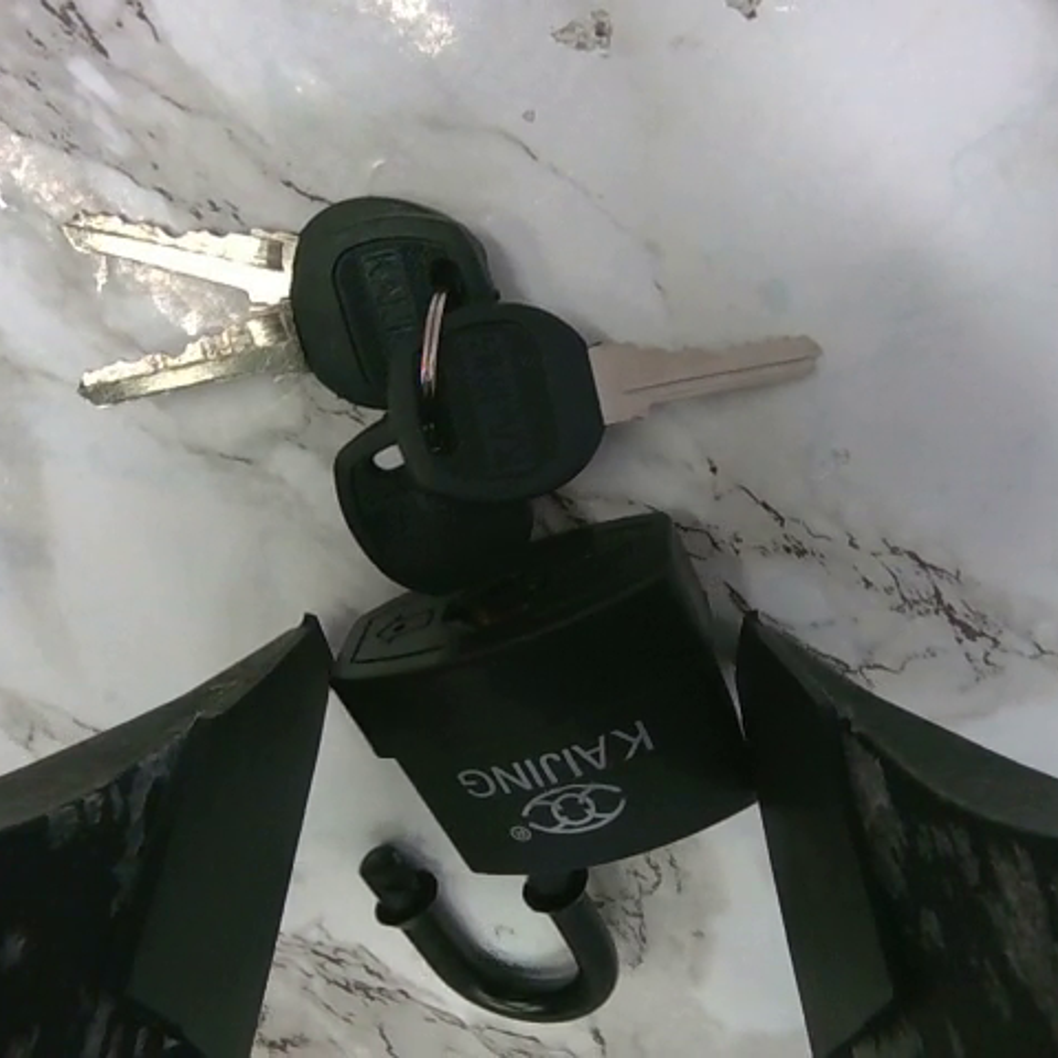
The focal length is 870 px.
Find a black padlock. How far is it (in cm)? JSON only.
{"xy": [549, 704], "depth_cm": 12.6}
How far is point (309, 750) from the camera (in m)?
0.14
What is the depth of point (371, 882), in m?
0.17
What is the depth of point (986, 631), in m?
0.15
